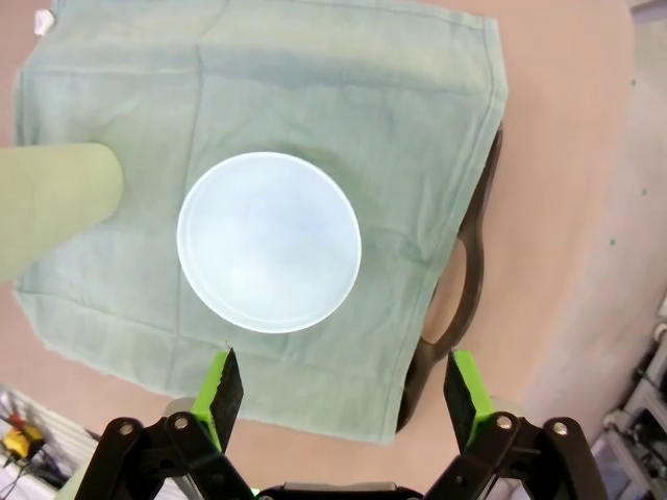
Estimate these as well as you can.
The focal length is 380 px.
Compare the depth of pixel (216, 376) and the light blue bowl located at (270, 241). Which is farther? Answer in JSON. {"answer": "light blue bowl located at (270, 241)"}
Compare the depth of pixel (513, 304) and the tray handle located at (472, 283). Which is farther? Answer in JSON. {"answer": "pixel (513, 304)"}
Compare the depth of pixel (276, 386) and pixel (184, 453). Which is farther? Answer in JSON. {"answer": "pixel (276, 386)"}
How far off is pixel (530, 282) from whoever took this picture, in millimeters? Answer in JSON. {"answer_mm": 278}
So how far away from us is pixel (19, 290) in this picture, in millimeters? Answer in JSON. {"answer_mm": 283}
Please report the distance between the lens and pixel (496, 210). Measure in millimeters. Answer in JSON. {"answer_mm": 260}
